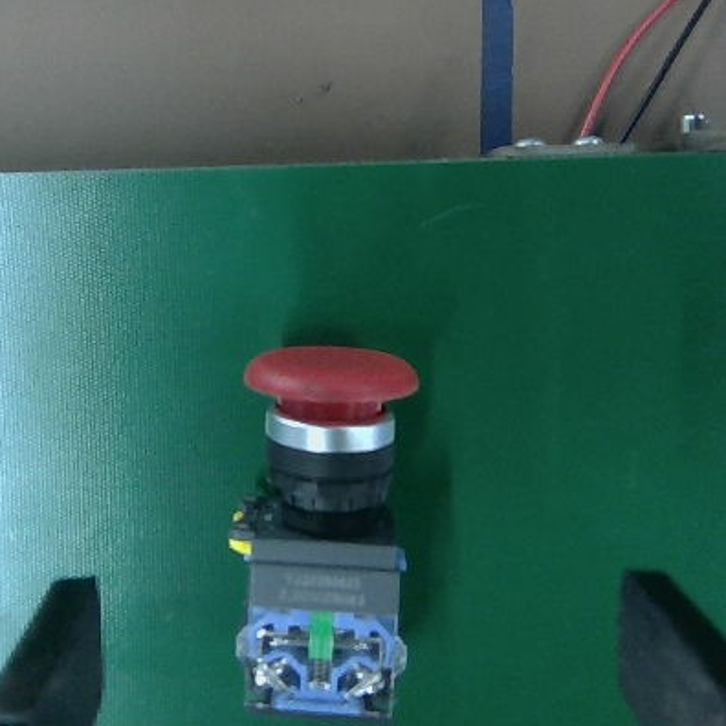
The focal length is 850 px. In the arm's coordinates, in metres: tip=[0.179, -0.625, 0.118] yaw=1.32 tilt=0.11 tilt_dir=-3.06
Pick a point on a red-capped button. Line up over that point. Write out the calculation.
Red-capped button: pixel (321, 385)
Going straight down, the gripper lands at: (352, 556)
Offset right in the picture: about -0.006 m
Offset up in the picture: about 0.037 m
Picture right, in the arm's axes = (cos(yaw), sin(yaw)) = (cos(1.32), sin(1.32)) = (0.248, 0.969)
Picture up, in the arm's axes = (-sin(yaw), cos(yaw)) = (-0.969, 0.248)
Move = offset right * picture right + offset up * picture up = -0.006 * (0.248, 0.969) + 0.037 * (-0.969, 0.248) = (-0.037, 0.003) m
New position = tip + move = (0.179, -0.625) + (-0.037, 0.003) = (0.142, -0.622) m
Distance to move = sqrt((-0.037)^2 + 0.003^2) = 0.037 m
Lined up before moving (within 0.02 m)? 0.037 >= 0.02, so no
